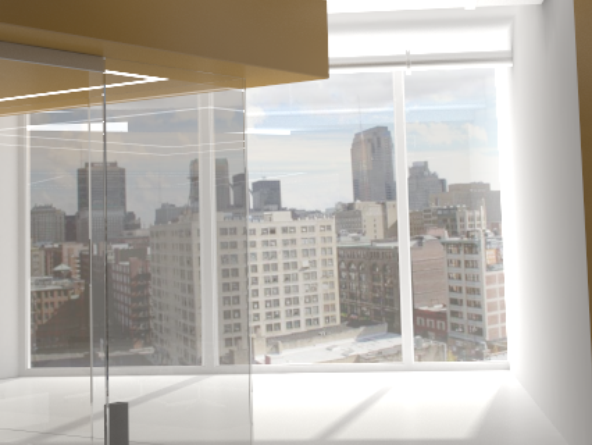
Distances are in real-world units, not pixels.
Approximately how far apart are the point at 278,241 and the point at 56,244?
9.40 m

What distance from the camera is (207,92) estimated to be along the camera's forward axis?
10.1 m

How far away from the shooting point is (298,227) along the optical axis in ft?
59.1

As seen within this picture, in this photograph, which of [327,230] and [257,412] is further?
[327,230]

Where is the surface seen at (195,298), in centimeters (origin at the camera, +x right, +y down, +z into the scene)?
(-81, 60, 994)

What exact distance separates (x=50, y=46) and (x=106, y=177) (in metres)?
1.10

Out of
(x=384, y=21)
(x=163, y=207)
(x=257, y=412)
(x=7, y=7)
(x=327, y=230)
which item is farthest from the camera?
(x=327, y=230)

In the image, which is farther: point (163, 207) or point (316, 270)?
point (316, 270)

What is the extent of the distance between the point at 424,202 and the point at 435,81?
1763mm

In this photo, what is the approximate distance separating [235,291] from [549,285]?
3557 millimetres

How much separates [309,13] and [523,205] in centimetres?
509

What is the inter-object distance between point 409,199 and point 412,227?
401mm

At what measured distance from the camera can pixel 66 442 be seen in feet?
28.7

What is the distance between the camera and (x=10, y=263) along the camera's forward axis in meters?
8.37

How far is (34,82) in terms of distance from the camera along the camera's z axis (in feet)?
28.1

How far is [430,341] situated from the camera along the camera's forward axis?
17.8 m

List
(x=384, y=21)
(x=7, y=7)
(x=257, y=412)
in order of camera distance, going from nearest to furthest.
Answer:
(x=7, y=7) < (x=257, y=412) < (x=384, y=21)

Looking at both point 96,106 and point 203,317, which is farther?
point 203,317

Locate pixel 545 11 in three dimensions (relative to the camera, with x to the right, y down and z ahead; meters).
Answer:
(2.36, -1.99, 11.58)

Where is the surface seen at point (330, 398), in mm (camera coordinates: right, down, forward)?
(404, 2086, 14991)

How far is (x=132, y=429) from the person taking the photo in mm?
9306

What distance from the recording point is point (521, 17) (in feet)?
45.3

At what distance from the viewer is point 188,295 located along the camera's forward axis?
9.87 metres
